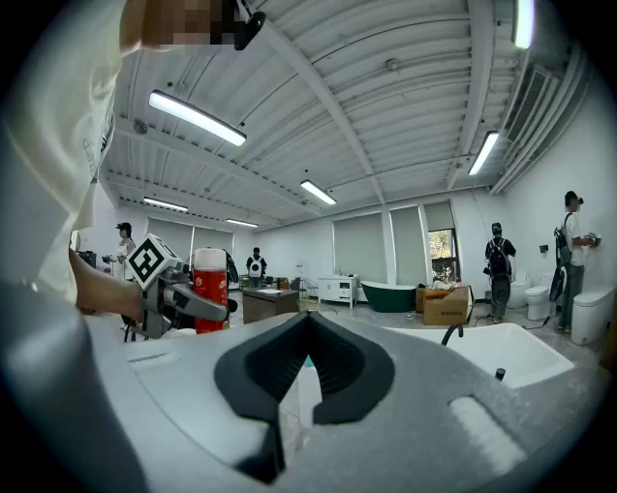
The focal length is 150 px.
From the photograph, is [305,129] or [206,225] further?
[206,225]

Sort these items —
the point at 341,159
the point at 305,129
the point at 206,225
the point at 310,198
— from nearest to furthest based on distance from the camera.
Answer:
the point at 305,129
the point at 341,159
the point at 310,198
the point at 206,225

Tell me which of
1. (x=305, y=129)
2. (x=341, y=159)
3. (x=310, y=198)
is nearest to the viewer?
(x=305, y=129)

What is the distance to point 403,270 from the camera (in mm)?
3286

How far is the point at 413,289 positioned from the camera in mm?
2615

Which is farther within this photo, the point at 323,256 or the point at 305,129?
the point at 323,256

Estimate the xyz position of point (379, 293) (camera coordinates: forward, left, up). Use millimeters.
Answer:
(2869, -1501, -1013)

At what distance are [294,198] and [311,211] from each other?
744mm

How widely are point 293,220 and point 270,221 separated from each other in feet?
2.78

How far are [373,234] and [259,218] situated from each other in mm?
3642

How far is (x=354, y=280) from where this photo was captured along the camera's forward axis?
140.62 inches

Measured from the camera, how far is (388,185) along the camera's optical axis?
291.4cm

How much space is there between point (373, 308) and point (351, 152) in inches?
124.69

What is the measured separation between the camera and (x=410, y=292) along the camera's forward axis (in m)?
2.62

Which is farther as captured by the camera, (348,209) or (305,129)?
(348,209)

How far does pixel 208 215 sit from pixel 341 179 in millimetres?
4523

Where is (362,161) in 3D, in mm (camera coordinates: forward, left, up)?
(2001, -835, 1317)

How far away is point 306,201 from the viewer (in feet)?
12.21

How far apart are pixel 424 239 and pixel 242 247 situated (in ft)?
19.19

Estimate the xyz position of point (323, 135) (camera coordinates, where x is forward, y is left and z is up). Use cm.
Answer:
(169.7, -19.3, 150.5)

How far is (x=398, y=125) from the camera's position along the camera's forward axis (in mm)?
1402

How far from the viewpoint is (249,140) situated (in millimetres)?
1712

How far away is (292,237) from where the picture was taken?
5.17 metres
